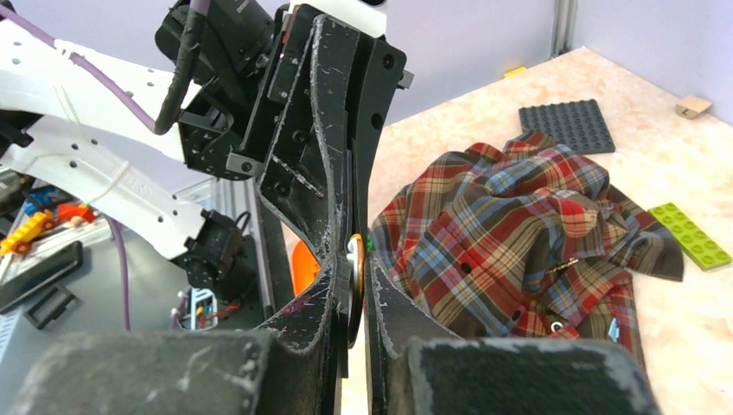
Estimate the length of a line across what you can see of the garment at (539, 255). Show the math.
Actual size ≈ 31.3 cm
Edges: (411, 183), (635, 309)
Size in pixels = √((635 - 411)² + (309 - 183)²) = 257 px
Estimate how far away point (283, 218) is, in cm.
19.4
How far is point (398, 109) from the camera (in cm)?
83.4
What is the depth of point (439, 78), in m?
0.81
